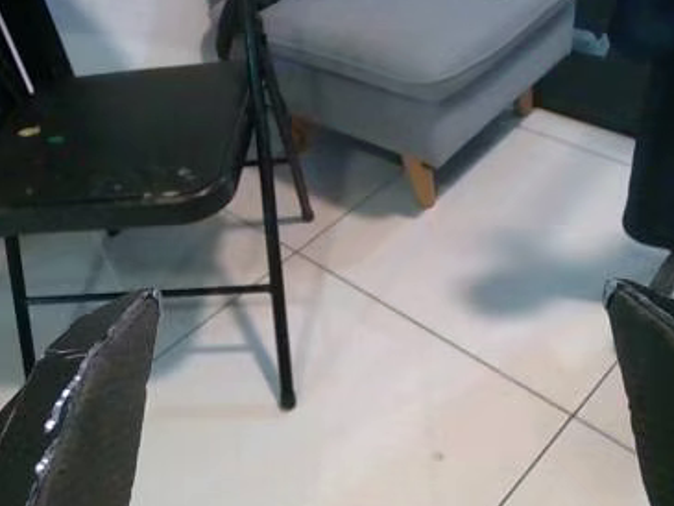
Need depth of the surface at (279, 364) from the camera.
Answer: 1000 millimeters
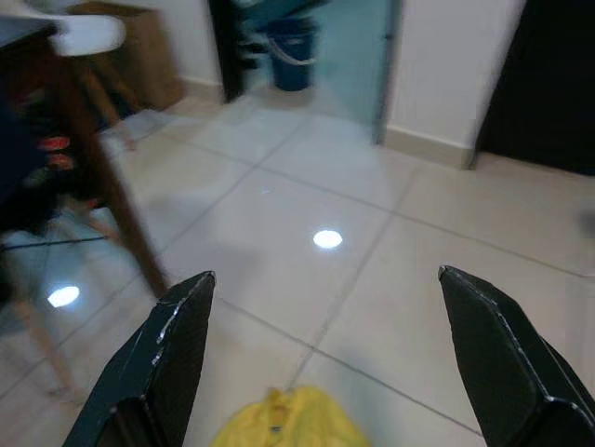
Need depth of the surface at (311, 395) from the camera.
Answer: 771 millimeters
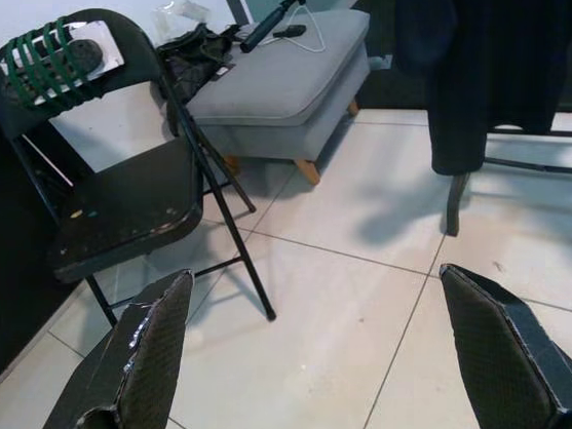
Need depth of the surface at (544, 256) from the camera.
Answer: 869 millimeters
